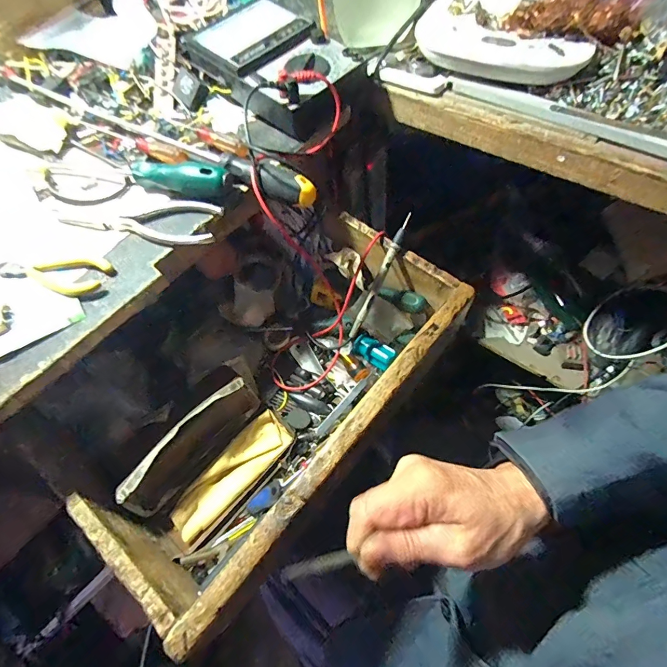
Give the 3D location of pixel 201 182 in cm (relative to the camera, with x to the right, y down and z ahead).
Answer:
(-11.8, -13.4, 35.8)

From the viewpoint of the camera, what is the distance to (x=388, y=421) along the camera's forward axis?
3.003ft

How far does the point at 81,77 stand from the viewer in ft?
1.475

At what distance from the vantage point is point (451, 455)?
2.953ft

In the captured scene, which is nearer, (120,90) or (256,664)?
(120,90)

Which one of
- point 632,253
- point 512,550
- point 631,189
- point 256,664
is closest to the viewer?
point 512,550

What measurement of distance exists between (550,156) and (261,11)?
339mm

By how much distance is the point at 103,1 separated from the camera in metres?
0.492

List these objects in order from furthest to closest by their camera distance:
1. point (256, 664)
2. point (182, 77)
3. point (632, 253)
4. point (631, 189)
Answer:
point (256, 664)
point (632, 253)
point (182, 77)
point (631, 189)

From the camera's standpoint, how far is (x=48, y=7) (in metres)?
0.465

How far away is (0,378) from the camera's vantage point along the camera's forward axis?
0.978 ft

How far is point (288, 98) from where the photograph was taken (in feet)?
1.228

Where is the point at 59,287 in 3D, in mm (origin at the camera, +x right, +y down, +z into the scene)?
(-224, -38, 328)

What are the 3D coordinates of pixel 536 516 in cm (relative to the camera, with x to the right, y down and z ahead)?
(13.5, 12.2, 26.9)

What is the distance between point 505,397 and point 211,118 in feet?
2.488

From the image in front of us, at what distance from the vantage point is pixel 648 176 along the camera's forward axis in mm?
333

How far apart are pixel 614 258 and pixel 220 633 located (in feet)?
3.401

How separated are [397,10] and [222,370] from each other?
0.445 m

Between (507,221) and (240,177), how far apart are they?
53.3 cm

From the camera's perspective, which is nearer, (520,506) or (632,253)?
(520,506)

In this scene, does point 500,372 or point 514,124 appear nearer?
point 514,124

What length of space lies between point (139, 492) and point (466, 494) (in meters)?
0.297

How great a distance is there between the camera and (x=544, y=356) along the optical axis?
0.671m
